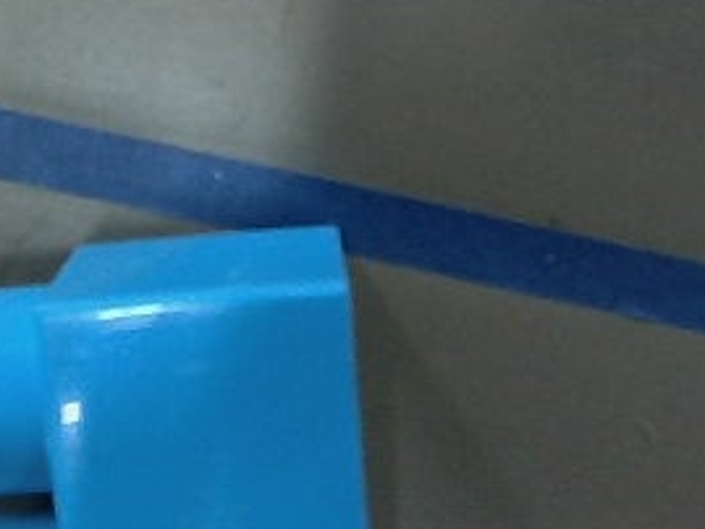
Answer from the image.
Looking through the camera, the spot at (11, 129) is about 16.3 cm away.
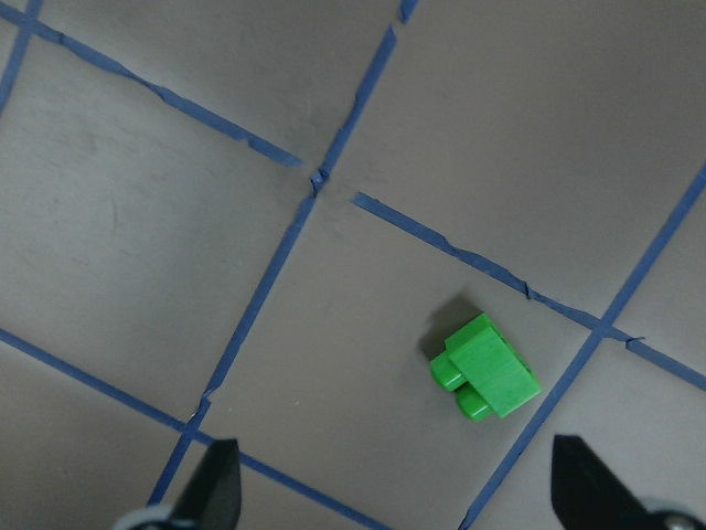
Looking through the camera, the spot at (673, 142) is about 34.9 cm away.
